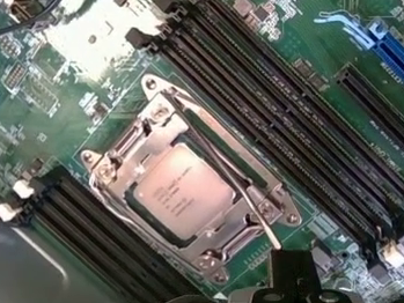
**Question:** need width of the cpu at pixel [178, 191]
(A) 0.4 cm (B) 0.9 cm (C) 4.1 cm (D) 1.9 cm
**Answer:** C

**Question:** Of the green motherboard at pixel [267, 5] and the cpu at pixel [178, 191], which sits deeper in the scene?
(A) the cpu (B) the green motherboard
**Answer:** A

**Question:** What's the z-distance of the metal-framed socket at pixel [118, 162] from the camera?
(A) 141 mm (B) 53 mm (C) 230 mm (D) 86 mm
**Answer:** C

